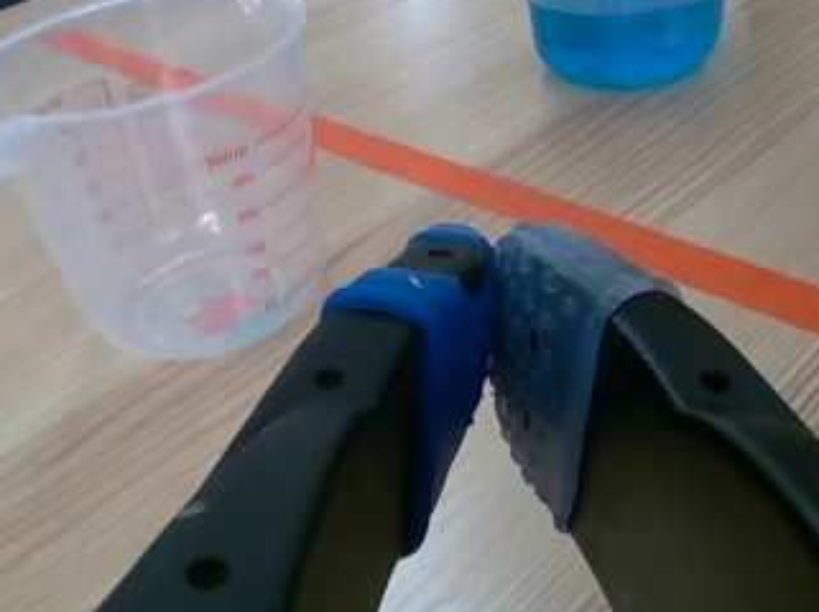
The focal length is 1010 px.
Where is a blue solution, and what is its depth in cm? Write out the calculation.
Pixel: (623, 19)
Opposite edges: (531, 19), (720, 19)
Size in pixels = 720 - 531 = 189 px
Actual size ≈ 7.3 cm
Depth = focal length × actual size / size in pixels = 1010 × 7.3 / 189 = 39.0 cm
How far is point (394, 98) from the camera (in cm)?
43.0
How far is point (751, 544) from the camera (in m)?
0.080
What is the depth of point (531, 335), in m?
0.120
